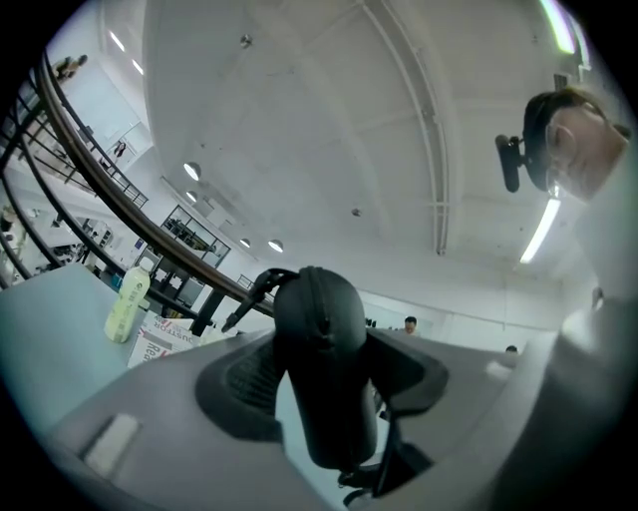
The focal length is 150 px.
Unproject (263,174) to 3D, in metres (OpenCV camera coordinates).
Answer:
(-1.667, -2.253, 3.746)

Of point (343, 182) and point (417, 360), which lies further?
point (343, 182)

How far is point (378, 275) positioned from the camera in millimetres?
3628

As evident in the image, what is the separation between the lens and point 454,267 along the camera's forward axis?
2661mm

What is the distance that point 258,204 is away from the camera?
5.003 m

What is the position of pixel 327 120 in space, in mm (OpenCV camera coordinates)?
(70, -2262, 2027)

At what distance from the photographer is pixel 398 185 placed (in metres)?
2.492

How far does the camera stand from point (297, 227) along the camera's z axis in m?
5.198

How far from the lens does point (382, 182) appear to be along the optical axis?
8.559 feet

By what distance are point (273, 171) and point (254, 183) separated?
3.290 feet

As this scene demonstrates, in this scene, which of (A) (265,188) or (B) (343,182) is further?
(A) (265,188)

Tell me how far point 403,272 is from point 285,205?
3882 millimetres

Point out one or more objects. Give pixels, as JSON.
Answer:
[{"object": "case", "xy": [319, 320]}]

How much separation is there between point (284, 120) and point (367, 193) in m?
2.225

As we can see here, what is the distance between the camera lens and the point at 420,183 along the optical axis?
7.296 feet

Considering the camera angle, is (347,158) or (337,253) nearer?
(347,158)

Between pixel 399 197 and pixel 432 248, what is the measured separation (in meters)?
1.618

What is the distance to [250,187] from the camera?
436.1 cm
